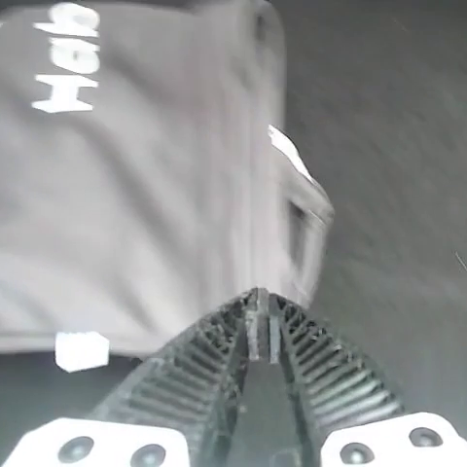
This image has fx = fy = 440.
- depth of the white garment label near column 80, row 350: 21 centimeters
